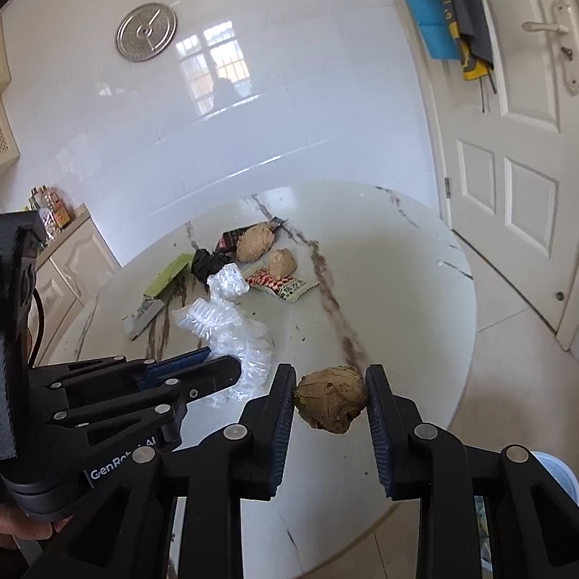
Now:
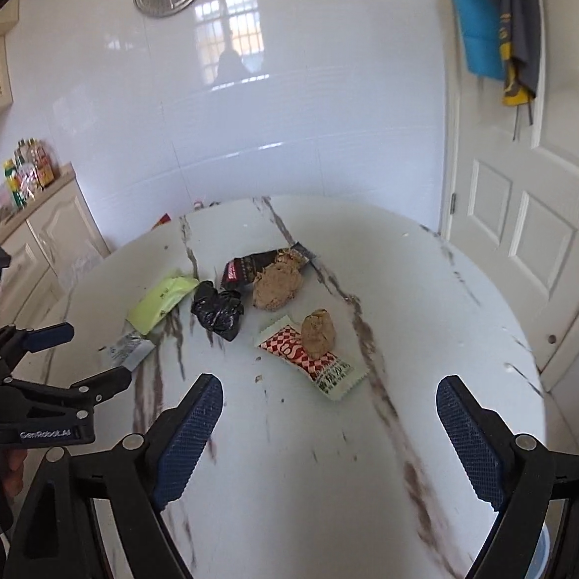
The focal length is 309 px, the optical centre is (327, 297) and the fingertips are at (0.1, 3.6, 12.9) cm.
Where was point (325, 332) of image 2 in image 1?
[285, 261]
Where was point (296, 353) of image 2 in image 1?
[265, 280]
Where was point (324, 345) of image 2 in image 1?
[284, 269]
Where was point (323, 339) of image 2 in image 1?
[283, 265]
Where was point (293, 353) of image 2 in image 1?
[263, 280]
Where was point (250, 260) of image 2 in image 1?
[236, 232]
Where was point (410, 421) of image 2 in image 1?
[349, 309]
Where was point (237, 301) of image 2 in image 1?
[225, 258]
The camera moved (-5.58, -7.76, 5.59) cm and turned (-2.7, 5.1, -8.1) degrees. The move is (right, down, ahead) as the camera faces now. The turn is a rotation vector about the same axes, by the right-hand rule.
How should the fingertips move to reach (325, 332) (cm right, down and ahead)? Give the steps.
In image 1: (285, 261)
Lens distortion: small
Without the rotation = (285, 261) rotated by (2.7, -5.1, 8.1) degrees = (263, 238)
Disparity in y = 238 - 332 = -94 px
Pixels from centre = 238 - 297 = -59 px
Depth = (focal length × move down - pixels from centre × move ahead) / disparity = (309 × (-7.76) - (-59) × 5.59) / (-94) = (-2397.84 - (-329.81)) / (-94) = -2068.03 / (-94) = 22.0 cm
Right of the camera = (x - centre x) × depth / focal length = (325 - 327) × 22.0 / 309 = -0.1 cm
Down from the camera = (y - centre y) × depth / focal length = (332 - 297) × 22.0 / 309 = 2.5 cm
From the fingertips = (right, down, depth) - fingertips = (-0.1, 2.5, 22.0) - (0.1, 3.6, 12.9) = (-0.2, -1.1, 9.1) cm
Between the fingers? no
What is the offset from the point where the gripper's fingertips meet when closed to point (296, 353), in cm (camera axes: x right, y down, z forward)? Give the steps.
In image 1: (265, 280)
Lens distortion: small
Without the rotation = (265, 280) rotated by (2.7, -5.1, 8.1) degrees = (240, 254)
Disparity in y = 254 - 353 = -99 px
Pixels from centre = 254 - 297 = -43 px
Depth = (focal length × move down - pixels from centre × move ahead) / disparity = (309 × (-7.76) - (-43) × 5.59) / (-99) = (-2397.84 - (-240.37)) / (-99) = -2157.47 / (-99) = 21.8 cm
Right of the camera = (x - centre x) × depth / focal length = (296 - 327) × 21.8 / 309 = -2.2 cm
Down from the camera = (y - centre y) × depth / focal length = (353 - 297) × 21.8 / 309 = 4.0 cm
From the fingertips = (right, down, depth) - fingertips = (-2.2, 4.0, 21.8) - (0.1, 3.6, 12.9) = (-2.3, 0.4, 8.9) cm
Between the fingers? no
